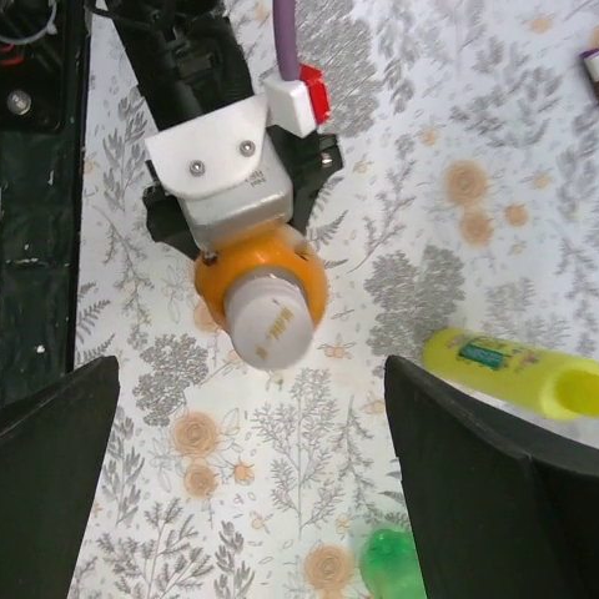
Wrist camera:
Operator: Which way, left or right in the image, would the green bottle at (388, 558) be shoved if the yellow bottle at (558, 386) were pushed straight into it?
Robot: left
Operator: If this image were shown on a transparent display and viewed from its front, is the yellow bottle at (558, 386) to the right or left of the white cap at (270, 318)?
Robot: right
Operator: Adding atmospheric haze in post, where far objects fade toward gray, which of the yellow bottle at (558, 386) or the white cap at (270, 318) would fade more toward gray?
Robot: the yellow bottle
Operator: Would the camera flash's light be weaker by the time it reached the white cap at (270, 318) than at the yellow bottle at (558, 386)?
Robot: no
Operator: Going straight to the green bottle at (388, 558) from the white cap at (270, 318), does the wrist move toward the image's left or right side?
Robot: right
